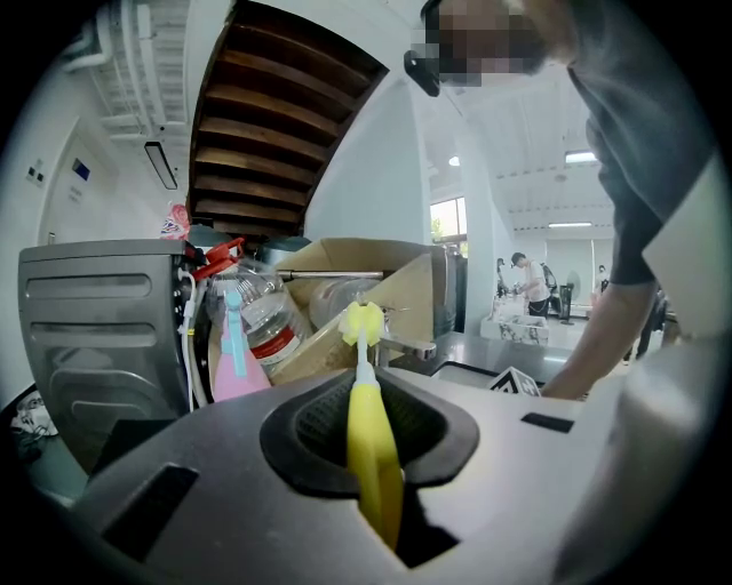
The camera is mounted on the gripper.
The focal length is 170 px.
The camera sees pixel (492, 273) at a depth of 1.30 m.
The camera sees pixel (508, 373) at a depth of 0.21 m.
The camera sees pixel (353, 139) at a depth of 1.36 m.
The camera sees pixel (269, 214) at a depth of 1.71 m.
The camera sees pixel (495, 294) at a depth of 1.33 m.
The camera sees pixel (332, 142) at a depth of 1.32 m.
